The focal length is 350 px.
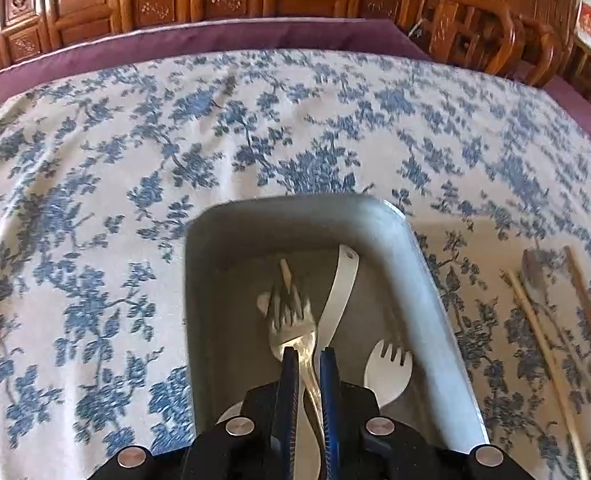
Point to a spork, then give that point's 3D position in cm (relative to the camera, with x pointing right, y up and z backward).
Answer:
(388,368), at (5.1, -7.1, -18.0)

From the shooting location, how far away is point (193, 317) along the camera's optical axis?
16.0 cm

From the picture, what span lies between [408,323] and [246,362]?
0.10m

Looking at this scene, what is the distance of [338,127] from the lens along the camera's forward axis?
0.34 m

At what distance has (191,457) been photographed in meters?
0.07

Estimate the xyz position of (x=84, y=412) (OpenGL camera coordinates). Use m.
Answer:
(-0.124, -0.096, -0.158)

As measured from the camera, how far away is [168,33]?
0.81 m

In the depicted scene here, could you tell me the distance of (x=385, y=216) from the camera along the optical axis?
0.20 metres

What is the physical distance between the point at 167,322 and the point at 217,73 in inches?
13.19

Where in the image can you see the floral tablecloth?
(81, 225)

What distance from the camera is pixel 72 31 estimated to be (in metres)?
0.82

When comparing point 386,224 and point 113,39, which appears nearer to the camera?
point 386,224

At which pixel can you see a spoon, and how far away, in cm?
[535,274], 24.8 cm

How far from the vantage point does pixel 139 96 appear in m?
0.37

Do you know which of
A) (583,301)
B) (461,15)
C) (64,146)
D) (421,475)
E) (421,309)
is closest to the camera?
(421,475)

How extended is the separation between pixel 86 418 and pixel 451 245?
0.28 m

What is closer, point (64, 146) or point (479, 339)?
point (479, 339)

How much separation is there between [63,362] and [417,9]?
1197mm

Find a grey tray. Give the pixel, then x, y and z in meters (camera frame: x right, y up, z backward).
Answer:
[426,285], at (0.068, -0.023, -0.173)

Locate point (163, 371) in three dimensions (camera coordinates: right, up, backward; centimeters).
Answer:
(-7.7, -7.4, -18.2)

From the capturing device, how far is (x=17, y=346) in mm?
176
